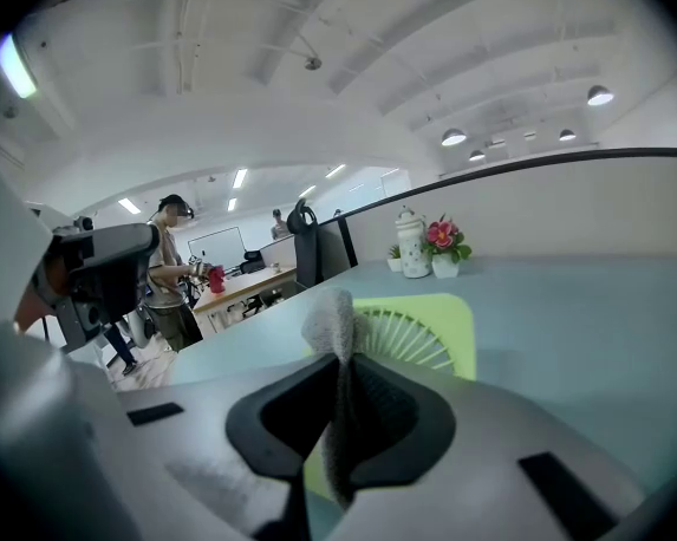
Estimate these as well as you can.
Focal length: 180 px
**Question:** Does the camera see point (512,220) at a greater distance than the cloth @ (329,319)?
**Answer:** Yes.

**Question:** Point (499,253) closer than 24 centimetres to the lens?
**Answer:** No.

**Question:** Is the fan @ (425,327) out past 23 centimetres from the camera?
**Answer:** No.

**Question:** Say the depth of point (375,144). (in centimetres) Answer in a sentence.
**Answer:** The distance from the camera to point (375,144) is 336.9 centimetres.

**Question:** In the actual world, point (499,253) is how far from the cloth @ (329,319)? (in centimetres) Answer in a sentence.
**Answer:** The estimated distance from the cloth @ (329,319) to point (499,253) is 55.6 centimetres.

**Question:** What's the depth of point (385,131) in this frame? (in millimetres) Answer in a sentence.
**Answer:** The camera sees point (385,131) at a depth of 3481 millimetres.

